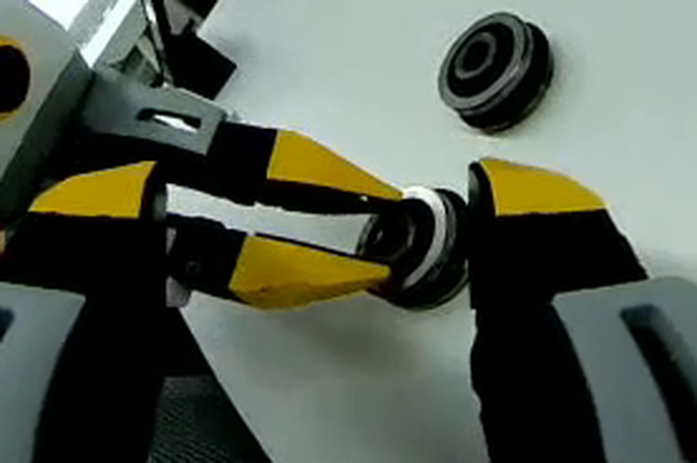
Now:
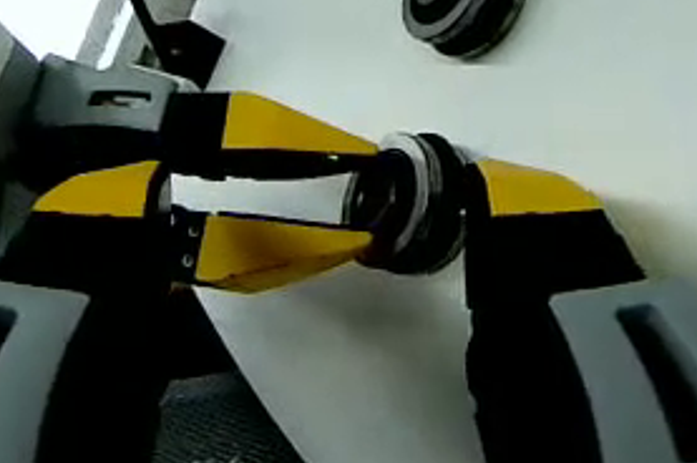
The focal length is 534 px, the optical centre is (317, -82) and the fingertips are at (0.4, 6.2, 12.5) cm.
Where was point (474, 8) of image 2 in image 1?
[506, 91]
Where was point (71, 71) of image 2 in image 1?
[123, 85]
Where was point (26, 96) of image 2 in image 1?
[75, 101]
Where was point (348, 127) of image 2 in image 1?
[377, 173]
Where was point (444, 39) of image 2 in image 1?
[474, 112]
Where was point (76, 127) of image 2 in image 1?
[121, 137]
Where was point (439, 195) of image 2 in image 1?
[452, 245]
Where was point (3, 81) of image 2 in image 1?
[59, 84]
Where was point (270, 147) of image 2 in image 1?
[307, 182]
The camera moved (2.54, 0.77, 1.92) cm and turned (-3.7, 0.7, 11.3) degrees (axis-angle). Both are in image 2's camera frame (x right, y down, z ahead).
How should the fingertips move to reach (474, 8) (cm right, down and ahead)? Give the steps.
Same point in image 1: (506, 91)
Lens distortion: too large to triangulate
Estimated depth ≈ 14.9 cm
Right of the camera ≈ 4.6 cm
Down from the camera ≈ 2.6 cm
Offset = (right, down, depth) - fingertips = (4.6, 2.6, 14.9) - (0.4, 6.2, 12.5) = (4.2, -3.6, 2.4) cm
Between the fingers? no
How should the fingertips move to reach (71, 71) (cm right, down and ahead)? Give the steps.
Same point in image 1: (123, 85)
Lens distortion: too large to triangulate
Estimated depth ≈ 17.6 cm
Right of the camera ≈ -9.0 cm
Down from the camera ≈ 5.7 cm
Offset = (right, down, depth) - fingertips = (-9.0, 5.7, 17.6) - (0.4, 6.2, 12.5) = (-9.4, -0.5, 5.1) cm
Between the fingers? no
